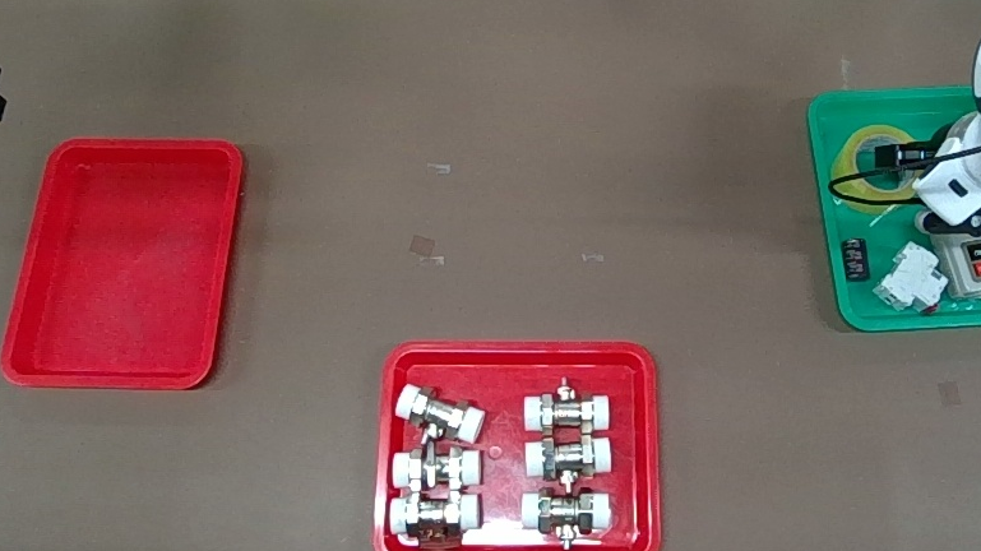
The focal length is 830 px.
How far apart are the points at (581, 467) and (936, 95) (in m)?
0.703
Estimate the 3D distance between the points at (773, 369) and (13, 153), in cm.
107.4
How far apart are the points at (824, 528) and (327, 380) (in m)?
0.638
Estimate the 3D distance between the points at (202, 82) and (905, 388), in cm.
104.1
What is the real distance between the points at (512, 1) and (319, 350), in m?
0.571
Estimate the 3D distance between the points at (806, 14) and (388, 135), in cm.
63.5
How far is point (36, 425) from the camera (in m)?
1.033
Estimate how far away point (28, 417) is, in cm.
103.6
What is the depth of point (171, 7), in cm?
123.8
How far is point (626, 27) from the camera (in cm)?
121.8
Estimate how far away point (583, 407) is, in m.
0.990
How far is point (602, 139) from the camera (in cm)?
116.1
